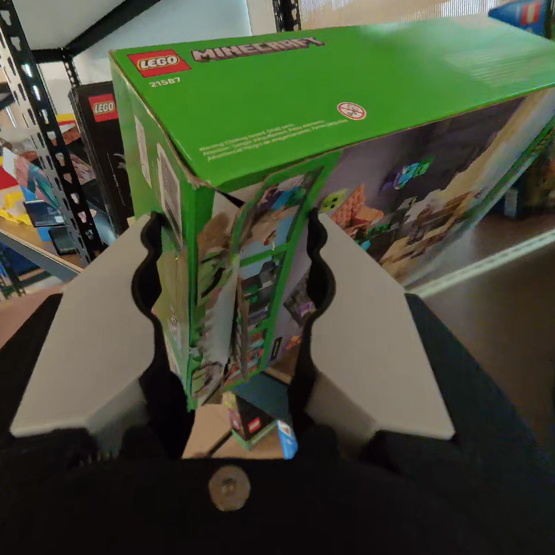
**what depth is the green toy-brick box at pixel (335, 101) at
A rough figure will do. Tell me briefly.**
Roughly 0.13 m.

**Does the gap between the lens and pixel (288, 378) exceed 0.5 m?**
No.

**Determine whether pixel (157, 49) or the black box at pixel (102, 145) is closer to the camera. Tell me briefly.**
Closer: pixel (157, 49)

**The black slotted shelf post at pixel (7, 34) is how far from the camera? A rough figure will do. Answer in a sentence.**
The black slotted shelf post at pixel (7, 34) sits about 0.37 m away.

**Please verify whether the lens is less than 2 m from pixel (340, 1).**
Yes.

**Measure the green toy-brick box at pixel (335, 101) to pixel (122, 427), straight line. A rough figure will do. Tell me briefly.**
Approximately 0.12 m.

